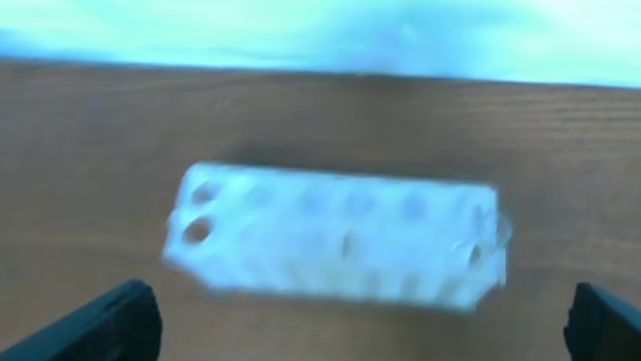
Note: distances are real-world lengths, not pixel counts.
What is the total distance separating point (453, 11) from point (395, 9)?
0.134ft

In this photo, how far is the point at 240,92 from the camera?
414 millimetres

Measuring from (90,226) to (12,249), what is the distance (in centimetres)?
5.7

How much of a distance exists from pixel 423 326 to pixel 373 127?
0.156 metres

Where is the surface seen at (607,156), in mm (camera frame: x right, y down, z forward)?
(223, -18, 355)

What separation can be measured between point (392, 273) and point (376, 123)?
161mm

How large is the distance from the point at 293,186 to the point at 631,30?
0.883ft

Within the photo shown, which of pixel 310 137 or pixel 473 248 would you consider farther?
pixel 310 137

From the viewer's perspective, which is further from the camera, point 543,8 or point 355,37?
point 355,37

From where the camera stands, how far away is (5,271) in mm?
369

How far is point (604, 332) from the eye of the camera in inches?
3.14

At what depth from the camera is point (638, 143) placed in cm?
35.7

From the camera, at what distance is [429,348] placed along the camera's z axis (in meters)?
0.314

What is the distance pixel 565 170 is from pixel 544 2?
126mm

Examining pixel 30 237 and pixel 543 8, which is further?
pixel 30 237

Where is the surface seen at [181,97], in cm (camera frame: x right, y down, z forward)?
(-11.6, -7.0, 41.7)

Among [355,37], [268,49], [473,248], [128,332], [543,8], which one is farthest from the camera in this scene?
[268,49]

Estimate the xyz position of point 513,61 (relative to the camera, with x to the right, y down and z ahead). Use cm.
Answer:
(15.4, -9.5, 37.0)

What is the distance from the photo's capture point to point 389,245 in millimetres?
253

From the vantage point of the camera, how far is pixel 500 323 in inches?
12.40

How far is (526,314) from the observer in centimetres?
31.5

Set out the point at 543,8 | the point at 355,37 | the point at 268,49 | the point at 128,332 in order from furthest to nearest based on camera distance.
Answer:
the point at 268,49, the point at 355,37, the point at 543,8, the point at 128,332

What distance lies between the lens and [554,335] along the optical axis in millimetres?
308
